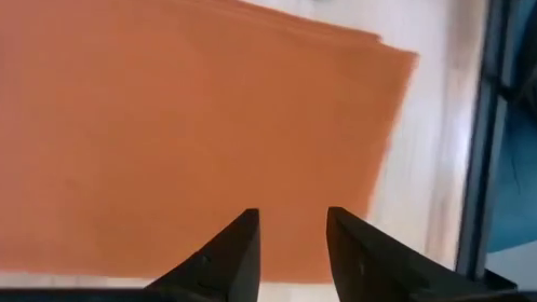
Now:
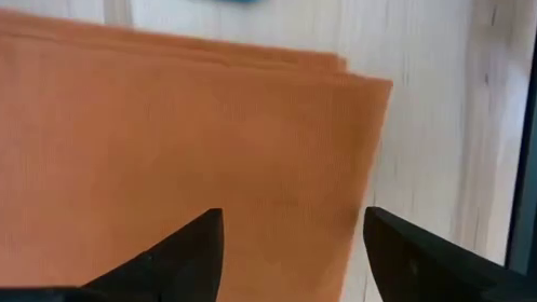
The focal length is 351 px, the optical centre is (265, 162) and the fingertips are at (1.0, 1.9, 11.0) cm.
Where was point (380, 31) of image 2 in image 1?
[401, 24]
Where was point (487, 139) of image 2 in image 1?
[457, 102]
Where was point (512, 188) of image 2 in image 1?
[468, 146]
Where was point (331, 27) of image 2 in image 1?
[371, 17]
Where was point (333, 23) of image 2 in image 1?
[372, 15]
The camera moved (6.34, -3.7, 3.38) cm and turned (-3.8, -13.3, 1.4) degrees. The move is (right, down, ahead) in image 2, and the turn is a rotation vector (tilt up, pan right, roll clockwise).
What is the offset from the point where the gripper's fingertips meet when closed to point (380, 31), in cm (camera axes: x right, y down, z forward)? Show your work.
Match in image 1: (401, 24)
Lens distortion: small
Without the rotation = (401, 24) rotated by (3.8, 13.3, -1.4) degrees = (508, -29)
Parallax in x = 508 - 380 = 128 px
Pixels from centre = 508 - 265 = 243 px
Depth = (focal length * move right - pixels from centre * move ahead) / parallax = (351 * 6.34 - 243 * 3.38) / 128 = (2225.34 - 821.34) / 128 = 1404 / 128 = 11.0 cm
Right of the camera = (x - centre x) * depth / focal length = (380 - 265) * 11.0 / 351 = 3.6 cm
Down from the camera = (y - centre y) * depth / focal length = (31 - 162) * 11.0 / 351 = -4.1 cm
Offset = (right, down, depth) - fingertips = (3.6, -4.1, 11.0) - (1.0, 1.9, 11.0) = (2.6, -6.0, 0.0) cm
Between the fingers? no
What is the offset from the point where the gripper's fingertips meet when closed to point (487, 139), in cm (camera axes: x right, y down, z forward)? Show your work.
Match in image 1: (457, 102)
Lens distortion: small
Without the rotation = (457, 102) rotated by (3.8, 13.3, -1.4) degrees = (583, 58)
Parallax in x = 583 - 487 = 96 px
Pixels from centre = 583 - 265 = 318 px
Depth = (focal length * move right - pixels from centre * move ahead) / parallax = (351 * 6.34 - 318 * 3.38) / 96 = (2225.34 - 1074.84) / 96 = 1150.5 / 96 = 12.0 cm
Right of the camera = (x - centre x) * depth / focal length = (487 - 265) * 12.0 / 351 = 7.6 cm
Down from the camera = (y - centre y) * depth / focal length = (139 - 162) * 12.0 / 351 = -0.8 cm
Offset = (right, down, depth) - fingertips = (7.6, -0.8, 12.0) - (1.0, 1.9, 11.0) = (6.6, -2.7, 1.0) cm
Between the fingers? no
